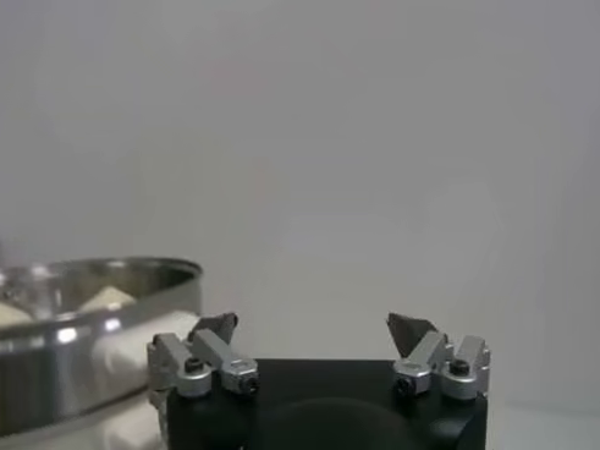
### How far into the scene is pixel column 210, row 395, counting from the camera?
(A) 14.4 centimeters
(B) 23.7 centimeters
A

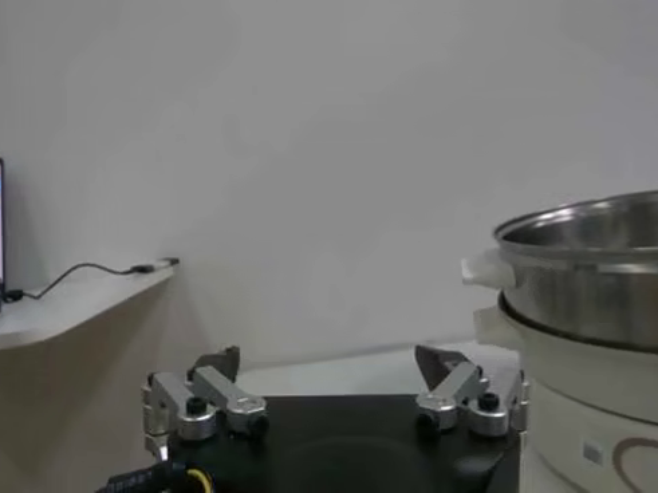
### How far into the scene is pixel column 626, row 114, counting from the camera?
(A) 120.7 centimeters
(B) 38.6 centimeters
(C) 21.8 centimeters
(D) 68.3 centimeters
D

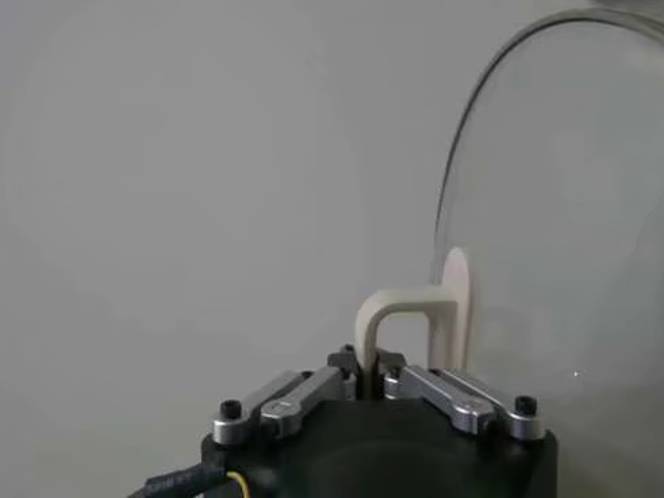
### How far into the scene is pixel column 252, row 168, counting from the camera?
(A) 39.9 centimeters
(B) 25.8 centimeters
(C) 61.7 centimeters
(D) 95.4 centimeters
C

